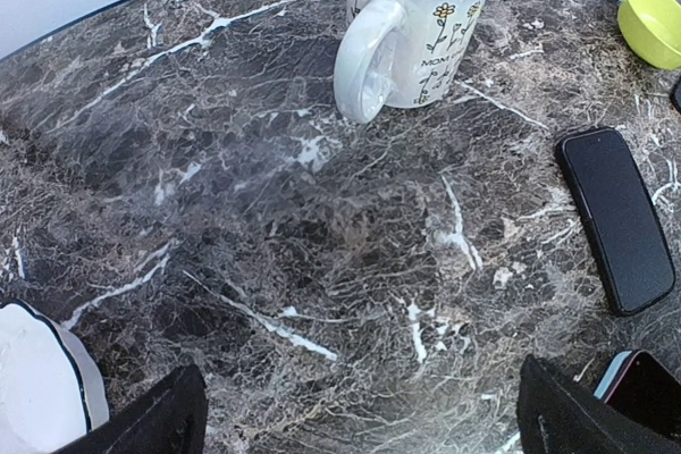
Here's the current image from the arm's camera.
Input: How far is the phone at (619, 218) laterally from where the fingertips are?
Output: right: 20.3 centimetres
Input: How far to go forward till I'm level with the phone at (619, 218)?
Output: 16.0 centimetres
